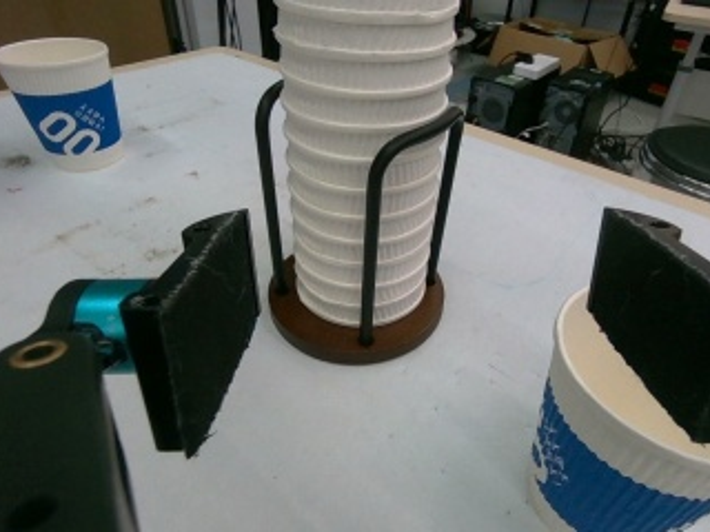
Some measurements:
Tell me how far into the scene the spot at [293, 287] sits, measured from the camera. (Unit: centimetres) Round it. Its depth is about 29 centimetres.
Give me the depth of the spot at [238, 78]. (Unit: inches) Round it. It's roughly 25 inches from the lens.
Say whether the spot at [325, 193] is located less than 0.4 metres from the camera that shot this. Yes.
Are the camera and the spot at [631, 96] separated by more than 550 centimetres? No.
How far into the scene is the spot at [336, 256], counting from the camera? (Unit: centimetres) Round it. 24 centimetres or so.
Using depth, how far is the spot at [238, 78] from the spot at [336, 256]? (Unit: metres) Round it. My estimate is 0.48 metres.
